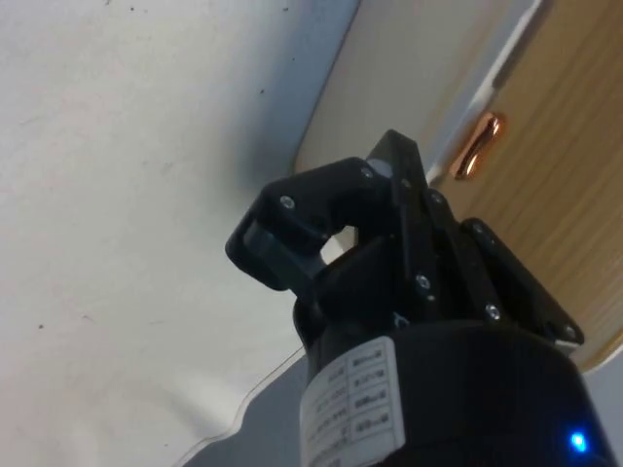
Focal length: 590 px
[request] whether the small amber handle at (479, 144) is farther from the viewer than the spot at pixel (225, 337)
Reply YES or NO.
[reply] NO.
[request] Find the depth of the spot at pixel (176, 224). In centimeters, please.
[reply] 47.3cm.
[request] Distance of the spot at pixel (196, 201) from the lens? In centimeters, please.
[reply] 46.7cm.
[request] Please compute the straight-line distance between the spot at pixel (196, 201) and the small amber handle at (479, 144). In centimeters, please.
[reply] 22.8cm.
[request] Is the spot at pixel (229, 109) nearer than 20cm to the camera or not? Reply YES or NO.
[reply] NO.
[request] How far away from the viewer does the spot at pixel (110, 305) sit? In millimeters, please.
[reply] 498mm.
